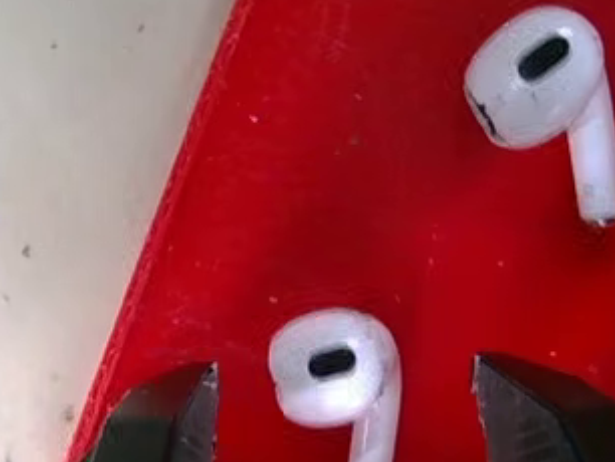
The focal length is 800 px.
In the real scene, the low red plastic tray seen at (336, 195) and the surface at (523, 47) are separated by 3.4 centimeters, point to point.
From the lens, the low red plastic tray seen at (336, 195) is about 12.1 centimeters away.
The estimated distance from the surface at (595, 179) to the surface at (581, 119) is 0.9 centimeters.
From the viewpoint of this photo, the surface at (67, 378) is 12.1 centimeters away.
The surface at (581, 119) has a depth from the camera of 11.4 centimeters.
